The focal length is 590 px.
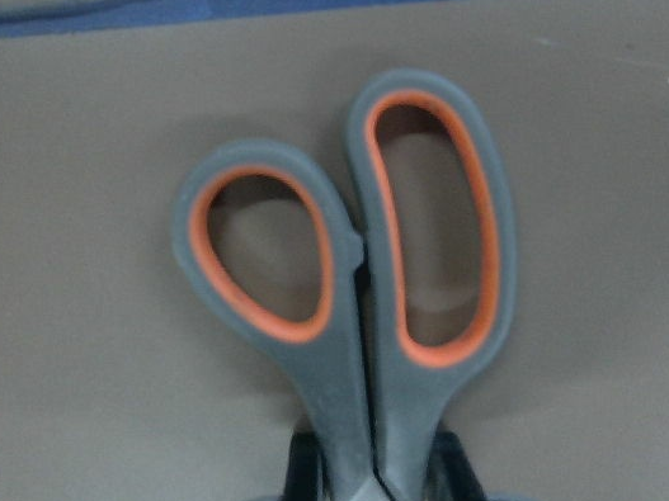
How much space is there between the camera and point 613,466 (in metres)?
0.158

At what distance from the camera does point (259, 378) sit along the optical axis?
5.97 inches

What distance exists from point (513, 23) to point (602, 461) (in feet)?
0.380

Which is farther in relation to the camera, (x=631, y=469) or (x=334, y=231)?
(x=631, y=469)

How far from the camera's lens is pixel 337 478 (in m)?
0.144

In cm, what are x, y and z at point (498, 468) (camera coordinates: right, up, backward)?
(4.4, -5.8, -15.7)

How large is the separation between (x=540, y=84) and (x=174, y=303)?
106 millimetres

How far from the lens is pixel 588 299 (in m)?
0.152

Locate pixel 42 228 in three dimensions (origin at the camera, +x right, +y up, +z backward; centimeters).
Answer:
(-7.2, 0.5, -14.5)

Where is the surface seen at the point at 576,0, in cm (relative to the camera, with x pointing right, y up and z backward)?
(5.9, 6.0, -14.3)

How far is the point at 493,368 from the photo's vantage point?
0.504 feet

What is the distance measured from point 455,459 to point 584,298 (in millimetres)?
53

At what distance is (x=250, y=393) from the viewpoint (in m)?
0.152

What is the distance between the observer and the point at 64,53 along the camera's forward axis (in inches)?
5.52

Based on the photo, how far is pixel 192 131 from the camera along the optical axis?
143 mm

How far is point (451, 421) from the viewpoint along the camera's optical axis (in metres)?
0.155

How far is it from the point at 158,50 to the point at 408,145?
0.064 m

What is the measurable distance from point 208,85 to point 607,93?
0.320 ft

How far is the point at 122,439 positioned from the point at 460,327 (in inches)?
3.63
